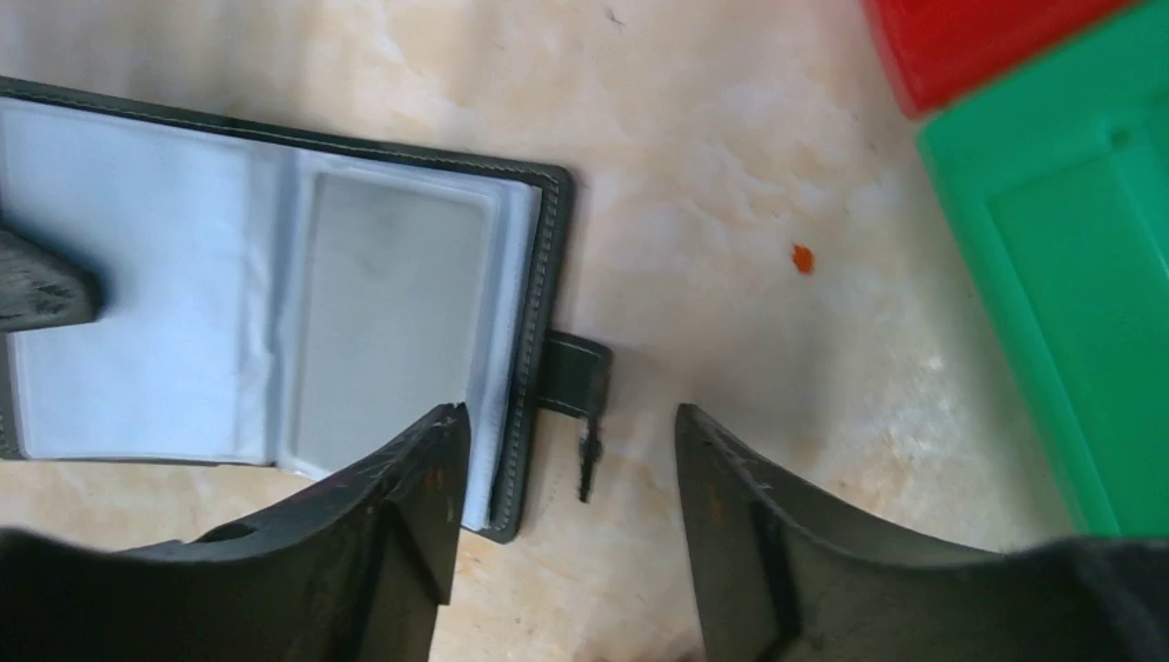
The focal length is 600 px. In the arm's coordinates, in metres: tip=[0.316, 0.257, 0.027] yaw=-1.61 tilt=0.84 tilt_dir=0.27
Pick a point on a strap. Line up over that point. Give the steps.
Strap: at (578, 359)
Spot straight below the gripper: (580, 409)
Error right in the picture: about -0.001 m
Error up in the picture: about 0.013 m
Picture right, in the arm's axes = (cos(yaw), sin(yaw)) = (cos(-1.61), sin(-1.61)) = (-0.039, -0.999)
Picture up, in the arm's axes = (-sin(yaw), cos(yaw)) = (0.999, -0.039)
Move = error right * picture right + error up * picture up = -0.001 * (-0.039, -0.999) + 0.013 * (0.999, -0.039) = (0.013, 0.000) m
Goal = tip + move = (0.316, 0.257) + (0.013, 0.000) = (0.329, 0.257) m
Distance to move = sqrt(0.013^2 + 0.000^2) = 0.013 m
Lined up to begin with (within 0.02 m)? 0.013 < 0.02, so yes
